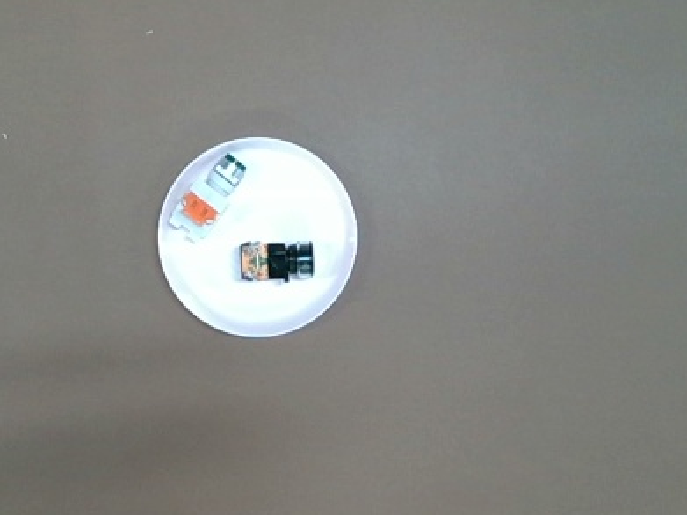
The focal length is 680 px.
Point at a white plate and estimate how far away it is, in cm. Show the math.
Position in the image: (290, 197)
Edge pixels: (257, 137), (257, 336)
Apparent span = 336 - 137 = 199 px
Physical span ~ 18.4 cm
Depth = focal length * physical span / apparent span = 680 * 18.4 / 199 = 62.9 cm
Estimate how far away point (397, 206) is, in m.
0.641
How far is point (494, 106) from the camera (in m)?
0.631
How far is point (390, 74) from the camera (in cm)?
63.0
